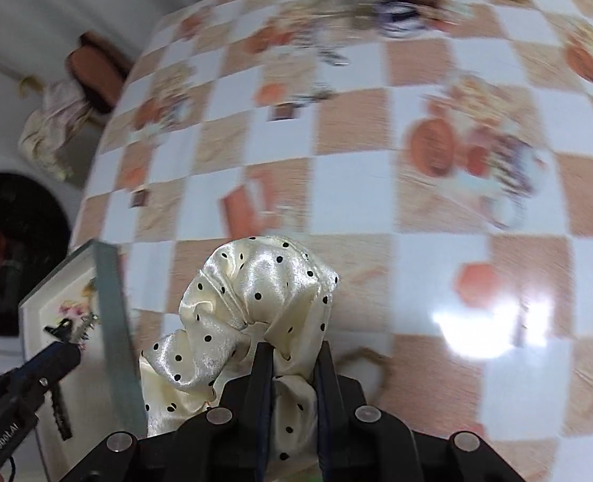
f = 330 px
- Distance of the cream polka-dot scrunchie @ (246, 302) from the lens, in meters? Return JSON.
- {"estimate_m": 0.116}
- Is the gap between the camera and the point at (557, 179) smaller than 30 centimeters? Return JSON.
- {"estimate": true}
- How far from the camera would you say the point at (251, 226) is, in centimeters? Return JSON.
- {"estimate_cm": 25.7}
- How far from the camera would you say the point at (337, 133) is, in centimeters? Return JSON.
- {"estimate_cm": 25.3}
